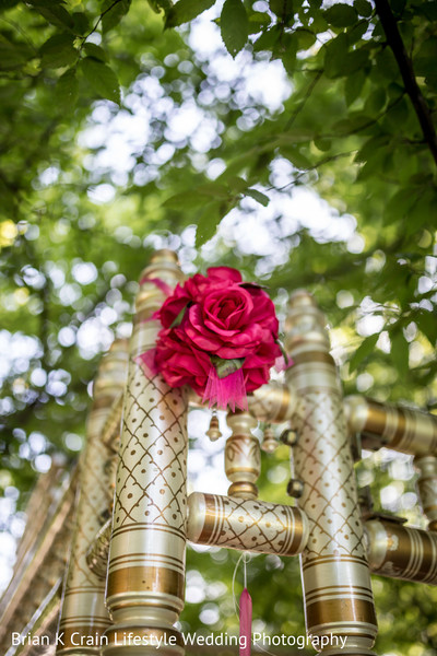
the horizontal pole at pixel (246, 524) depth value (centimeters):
102.3
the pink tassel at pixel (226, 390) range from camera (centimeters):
106.4
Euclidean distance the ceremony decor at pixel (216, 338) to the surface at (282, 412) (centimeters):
19.9
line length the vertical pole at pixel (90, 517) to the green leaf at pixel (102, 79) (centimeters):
58.2
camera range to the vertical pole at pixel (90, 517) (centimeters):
121.8
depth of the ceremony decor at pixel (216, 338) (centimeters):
105.6
